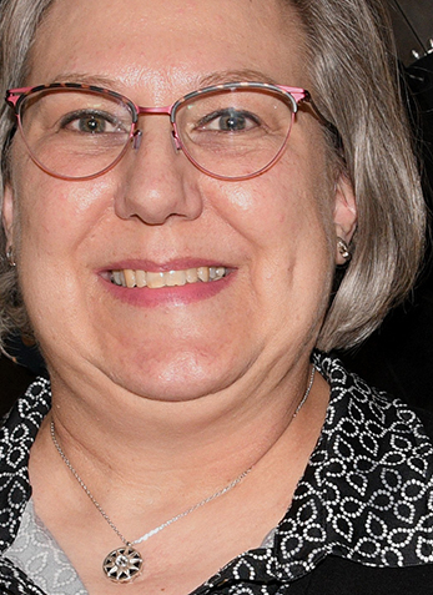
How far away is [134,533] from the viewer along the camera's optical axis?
1.17 meters

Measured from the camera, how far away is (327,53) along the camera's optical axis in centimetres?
122

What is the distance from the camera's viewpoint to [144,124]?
1.10 metres

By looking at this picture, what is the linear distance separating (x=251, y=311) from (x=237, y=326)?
2 centimetres

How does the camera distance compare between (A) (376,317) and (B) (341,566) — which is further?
(A) (376,317)

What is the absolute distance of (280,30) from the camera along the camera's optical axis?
3.89 feet

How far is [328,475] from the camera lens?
44.2 inches

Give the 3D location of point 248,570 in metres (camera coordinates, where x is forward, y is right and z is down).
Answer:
(1.03, 0.03, 0.21)

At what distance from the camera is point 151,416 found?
3.66 feet

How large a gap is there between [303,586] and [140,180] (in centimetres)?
35

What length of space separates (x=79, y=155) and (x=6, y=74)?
18 centimetres

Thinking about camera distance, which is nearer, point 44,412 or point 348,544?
point 348,544

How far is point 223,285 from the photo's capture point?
1095mm

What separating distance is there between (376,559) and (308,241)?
10.8 inches

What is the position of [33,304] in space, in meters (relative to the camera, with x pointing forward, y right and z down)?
(1.14, -0.16, 0.01)

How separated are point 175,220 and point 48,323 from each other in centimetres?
15

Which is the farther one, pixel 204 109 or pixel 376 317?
pixel 376 317

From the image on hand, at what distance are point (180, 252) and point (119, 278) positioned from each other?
7 centimetres

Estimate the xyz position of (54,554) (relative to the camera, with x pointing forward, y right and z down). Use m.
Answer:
(1.14, -0.14, 0.22)

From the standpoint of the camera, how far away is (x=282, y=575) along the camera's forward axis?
3.39 feet

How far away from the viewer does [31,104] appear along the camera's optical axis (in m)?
1.18
